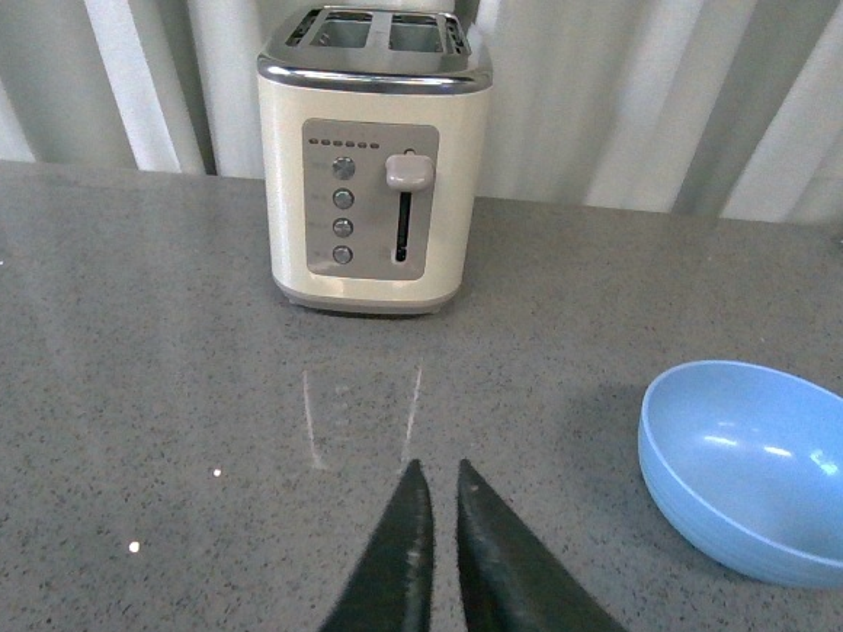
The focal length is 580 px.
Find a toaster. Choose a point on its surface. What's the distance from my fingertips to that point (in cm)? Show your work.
Where the fingertips would meet: at (428, 479), depth ≈ 10.2 cm
Toaster: at (375, 95), depth ≈ 36.2 cm
Forward = object depth - fingertip depth = 36.2 - 10.2 = 26.0 cm
Right of the fingertips ≈ -1.0 cm
Down from the fingertips ≈ -18.6 cm
Distance = √(forward² + right² + down²) = √(26.0² + (-1.0)² + (-18.6)²) = 32.0 cm
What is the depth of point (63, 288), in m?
0.525
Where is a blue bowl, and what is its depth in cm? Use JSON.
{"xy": [741, 439], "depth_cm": 36.1}
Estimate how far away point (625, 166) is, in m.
0.625
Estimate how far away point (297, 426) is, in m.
0.387
